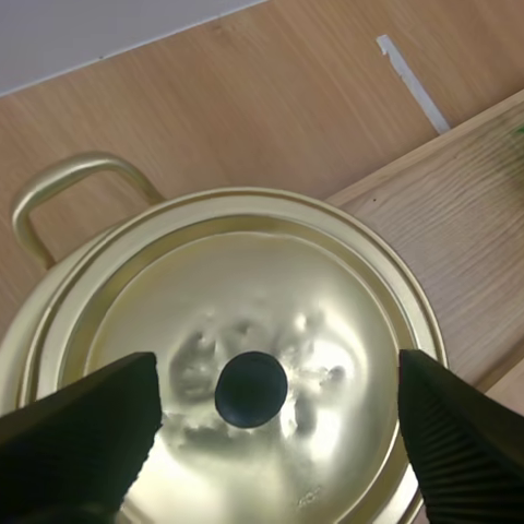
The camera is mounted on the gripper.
Looking at the picture, what's the actual width of the knob at (251, 389)? 2.7 cm
Find the distance between the tray at (479, 229) and the knob at (251, 389). 21.2 cm
